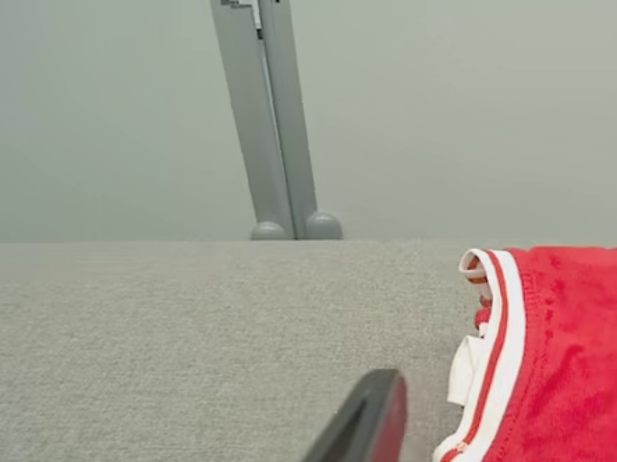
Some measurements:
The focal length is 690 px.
Check whether the distance from the camera to pixel (x=229, y=384) exceeds 20 centimetres. (yes/no)
yes
Check whether the distance from the camera to pixel (x=383, y=123) exceeds 100 centimetres. (yes/no)
no
Check whether the distance from the camera to pixel (x=546, y=450) exceeds 30 centimetres. (yes/no)
no
Check whether the distance from the camera to pixel (x=124, y=395) exceeds 20 centimetres. (yes/no)
yes
